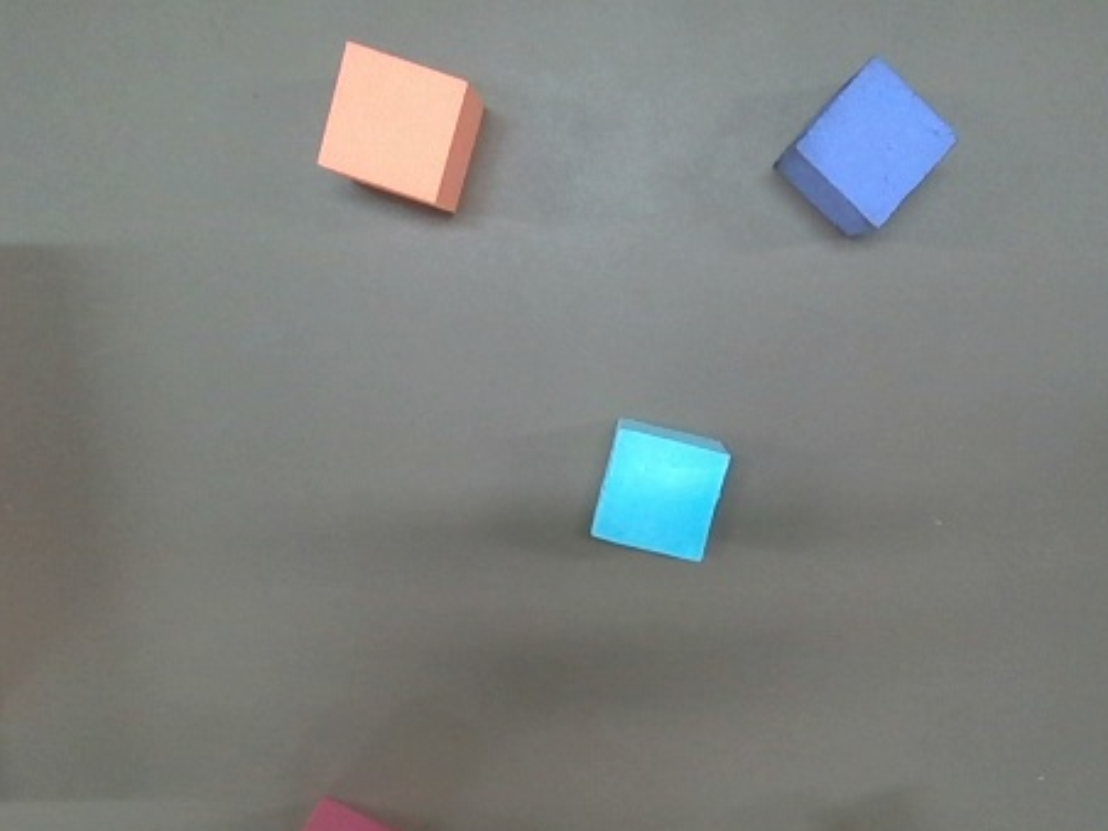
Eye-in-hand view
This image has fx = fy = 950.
the sky-blue block at (x=665, y=471) physical width ... 6.1 cm
